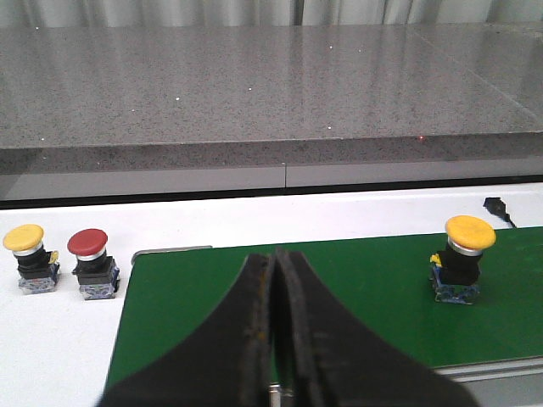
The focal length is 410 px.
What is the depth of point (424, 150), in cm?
59.3
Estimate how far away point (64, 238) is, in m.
0.543
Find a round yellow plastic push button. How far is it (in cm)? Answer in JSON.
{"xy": [470, 232], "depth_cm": 36.1}
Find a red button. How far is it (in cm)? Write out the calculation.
Position in the image: (87, 242)
Edge pixels: (68, 242), (105, 242)
Size in the image = 105 - 68 = 37 px
Physical size ≈ 3.7 cm
Distance from the camera = focal length · physical size / size in the image = 410 · 3.7 / 37 = 41.0 cm
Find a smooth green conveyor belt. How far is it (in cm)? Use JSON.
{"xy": [377, 275], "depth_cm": 39.9}
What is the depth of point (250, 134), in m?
0.582
